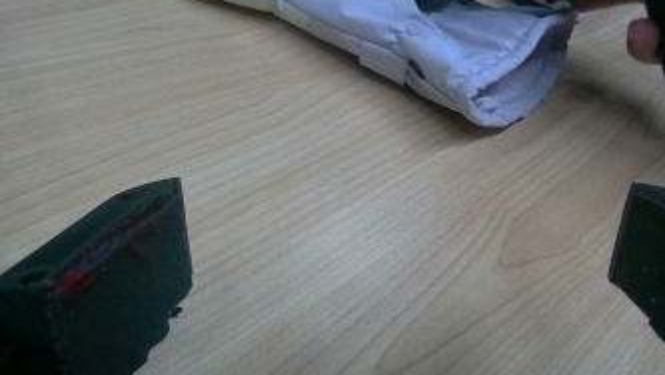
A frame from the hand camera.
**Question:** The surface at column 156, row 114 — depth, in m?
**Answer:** 0.196 metres.

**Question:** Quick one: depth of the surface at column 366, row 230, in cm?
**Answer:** 15.7 centimetres.

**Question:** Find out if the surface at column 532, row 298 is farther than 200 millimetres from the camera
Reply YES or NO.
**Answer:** NO.

